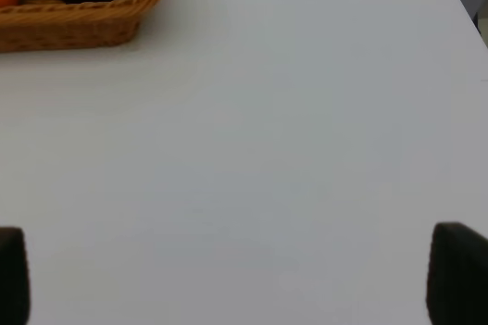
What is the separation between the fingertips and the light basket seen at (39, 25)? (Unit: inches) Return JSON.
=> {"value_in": 15.7}
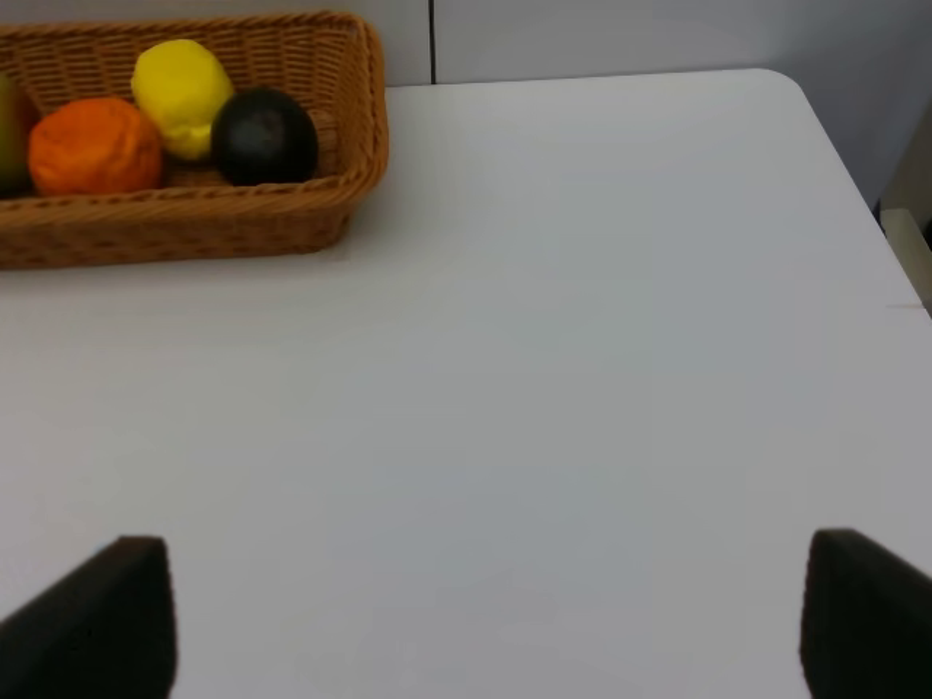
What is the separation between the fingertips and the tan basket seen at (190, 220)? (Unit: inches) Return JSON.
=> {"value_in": 15.9}
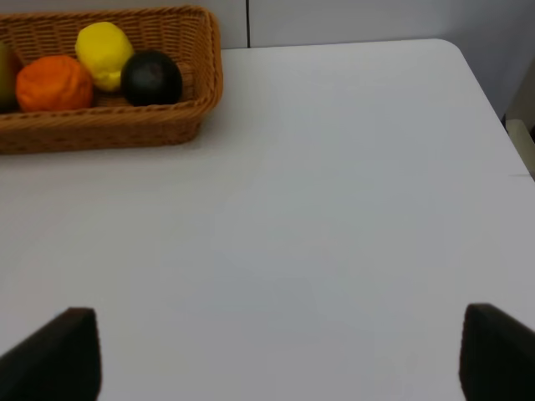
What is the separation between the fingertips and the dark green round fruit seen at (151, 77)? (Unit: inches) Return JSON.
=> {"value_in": 17.3}
